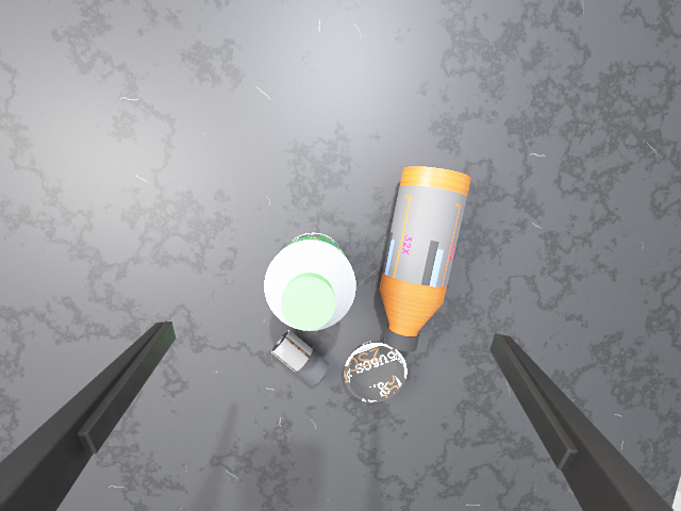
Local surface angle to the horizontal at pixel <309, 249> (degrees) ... 56 degrees
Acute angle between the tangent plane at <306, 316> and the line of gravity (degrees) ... 90 degrees
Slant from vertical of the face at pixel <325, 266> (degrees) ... 34 degrees
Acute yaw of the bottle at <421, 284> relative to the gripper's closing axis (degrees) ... 82 degrees
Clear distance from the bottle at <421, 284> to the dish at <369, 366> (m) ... 0.004 metres
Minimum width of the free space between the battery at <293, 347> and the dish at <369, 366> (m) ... 0.015 metres
